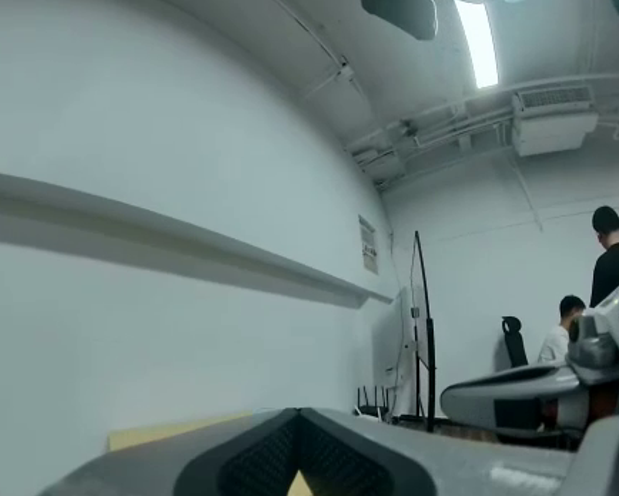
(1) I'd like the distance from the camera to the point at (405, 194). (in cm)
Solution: 280.4 centimeters
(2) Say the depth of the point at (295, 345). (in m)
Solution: 1.176 meters
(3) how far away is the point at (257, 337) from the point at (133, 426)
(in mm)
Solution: 666 millimeters
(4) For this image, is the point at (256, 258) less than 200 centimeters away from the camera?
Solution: yes
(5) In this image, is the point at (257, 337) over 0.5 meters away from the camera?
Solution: yes
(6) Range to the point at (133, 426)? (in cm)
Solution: 42.0 centimeters
